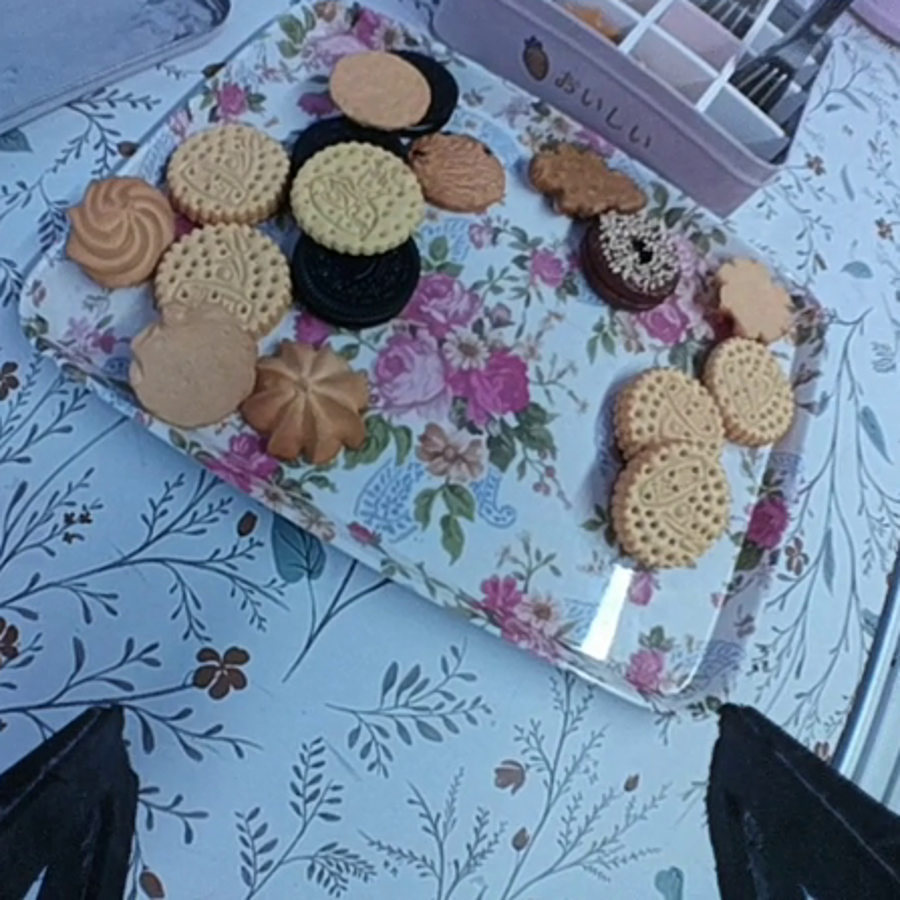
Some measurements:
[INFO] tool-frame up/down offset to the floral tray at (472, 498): down by 43 millimeters
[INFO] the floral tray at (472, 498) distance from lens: 237 millimeters
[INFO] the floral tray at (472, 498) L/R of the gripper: right
